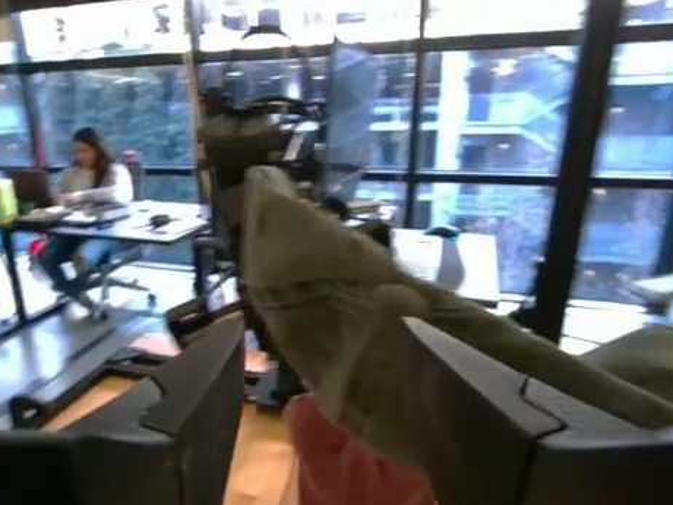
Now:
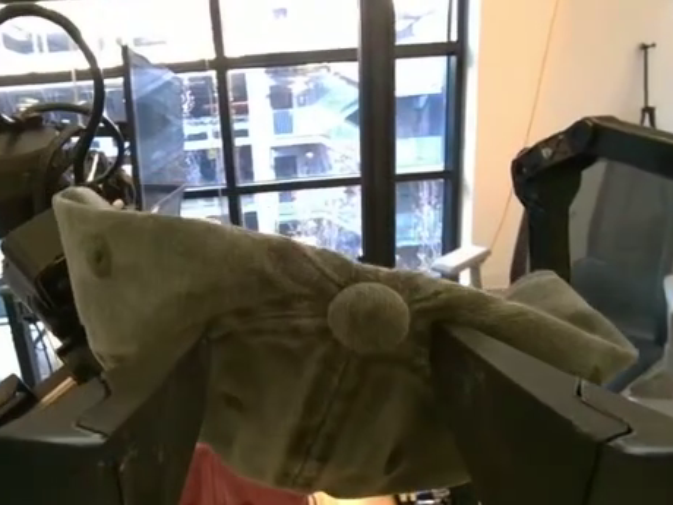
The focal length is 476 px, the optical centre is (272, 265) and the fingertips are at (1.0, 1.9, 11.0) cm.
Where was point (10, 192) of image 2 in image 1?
[234, 163]
